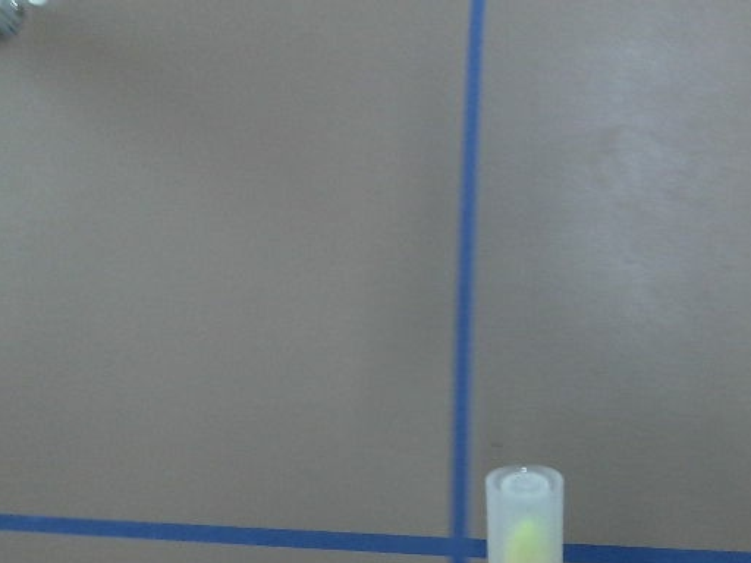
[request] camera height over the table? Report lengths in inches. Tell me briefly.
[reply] The camera is 15.2 inches above the table.
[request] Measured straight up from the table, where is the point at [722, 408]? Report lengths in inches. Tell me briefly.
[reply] Measured up from the table, the point at [722, 408] is at 0.0 inches.
